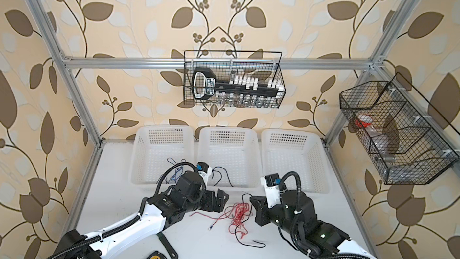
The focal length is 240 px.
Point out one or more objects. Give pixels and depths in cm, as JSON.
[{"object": "side black wire basket", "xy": [409, 143], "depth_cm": 73.6}, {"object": "black socket set rail", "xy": [205, 85], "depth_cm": 85.5}, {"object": "back black wire basket", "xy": [212, 78], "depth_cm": 83.2}, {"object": "red small object in basket", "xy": [366, 124], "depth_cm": 82.2}]
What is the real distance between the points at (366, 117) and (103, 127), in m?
1.13
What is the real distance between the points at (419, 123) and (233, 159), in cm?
65.8
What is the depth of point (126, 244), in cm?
50.1
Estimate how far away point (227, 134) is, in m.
1.15
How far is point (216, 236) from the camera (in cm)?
91.9
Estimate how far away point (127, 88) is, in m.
1.04
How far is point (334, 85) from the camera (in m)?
1.02
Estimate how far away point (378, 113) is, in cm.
87.7
